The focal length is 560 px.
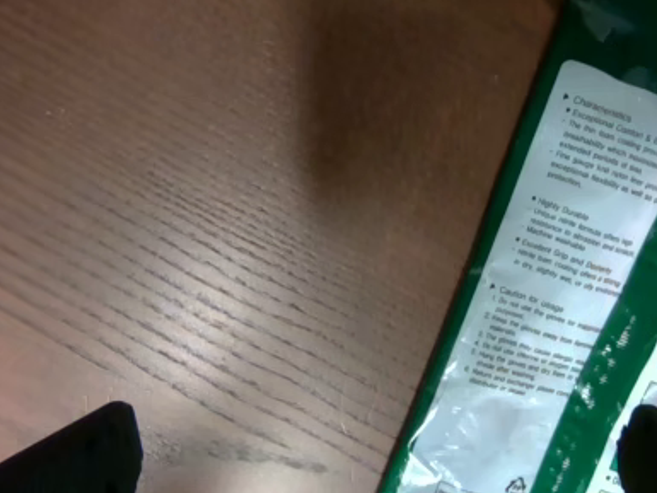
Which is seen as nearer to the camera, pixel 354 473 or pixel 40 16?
pixel 40 16

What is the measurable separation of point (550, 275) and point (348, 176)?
79 millimetres

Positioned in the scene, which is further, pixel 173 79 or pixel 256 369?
pixel 256 369

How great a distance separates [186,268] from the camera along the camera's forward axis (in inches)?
8.08

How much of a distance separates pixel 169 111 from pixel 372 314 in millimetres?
101

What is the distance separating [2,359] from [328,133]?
0.481ft

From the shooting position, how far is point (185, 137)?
195 mm

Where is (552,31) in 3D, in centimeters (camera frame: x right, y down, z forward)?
(7.6, -7.3, 18.2)

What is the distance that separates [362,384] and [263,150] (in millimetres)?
95

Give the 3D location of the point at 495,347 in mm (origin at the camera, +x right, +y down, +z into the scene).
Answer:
(61, 37, 197)

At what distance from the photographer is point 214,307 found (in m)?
0.208

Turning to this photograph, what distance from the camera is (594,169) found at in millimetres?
180

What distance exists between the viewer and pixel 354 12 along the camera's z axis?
0.602 feet

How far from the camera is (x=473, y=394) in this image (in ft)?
0.661

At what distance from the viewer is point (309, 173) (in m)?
0.196

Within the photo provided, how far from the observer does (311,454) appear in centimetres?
22.0

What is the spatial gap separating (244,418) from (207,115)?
0.114m

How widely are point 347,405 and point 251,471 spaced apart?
47 millimetres

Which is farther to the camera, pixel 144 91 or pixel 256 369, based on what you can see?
pixel 256 369

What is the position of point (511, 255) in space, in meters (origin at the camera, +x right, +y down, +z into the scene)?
(0.064, 0.003, 0.189)

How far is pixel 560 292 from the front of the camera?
0.190 metres
